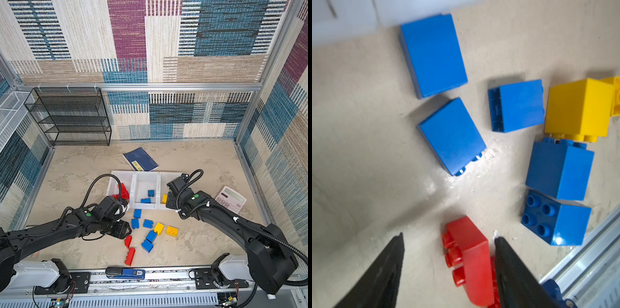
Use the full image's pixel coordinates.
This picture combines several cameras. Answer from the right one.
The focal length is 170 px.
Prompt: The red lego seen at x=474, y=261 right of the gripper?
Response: yes

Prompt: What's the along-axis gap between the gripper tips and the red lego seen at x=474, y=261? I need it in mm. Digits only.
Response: 7

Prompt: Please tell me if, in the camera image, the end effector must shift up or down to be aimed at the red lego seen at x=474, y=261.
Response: down

